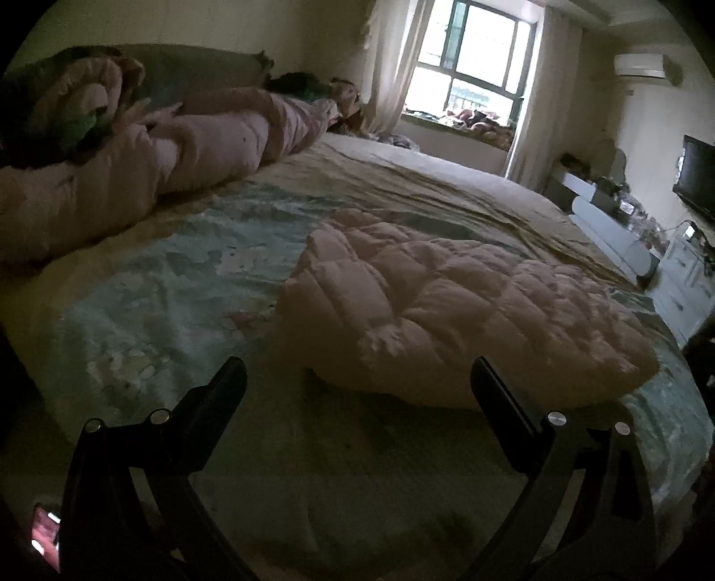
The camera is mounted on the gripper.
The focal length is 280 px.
whether the point at (228, 324) is farther from the viewer than the point at (174, 344) Answer: yes
How much more remote from the camera is the point at (515, 153) than the point at (230, 77)? Reply in plain English. Answer: The depth of the point at (515, 153) exceeds that of the point at (230, 77) by 99.1cm.
Which of the point at (476, 490) and the point at (489, 107) is the camera farther from? Reply in plain English. Answer: Ranking the point at (476, 490) and the point at (489, 107) by depth, the farther comes out as the point at (489, 107).
what depth is the point at (534, 117) at
Reply in plain English. Answer: The picture puts the point at (534, 117) at a depth of 193.0cm.
How distant is the point at (515, 153) from the point at (174, 344)? Reply in plain English. Answer: The point at (174, 344) and the point at (515, 153) sit about 296.7cm from each other.
Quick check: how far is the point at (228, 324) from the point at (476, 490)? Reply in plain English. Answer: The Euclidean distance from the point at (228, 324) to the point at (476, 490) measures 32.3cm.
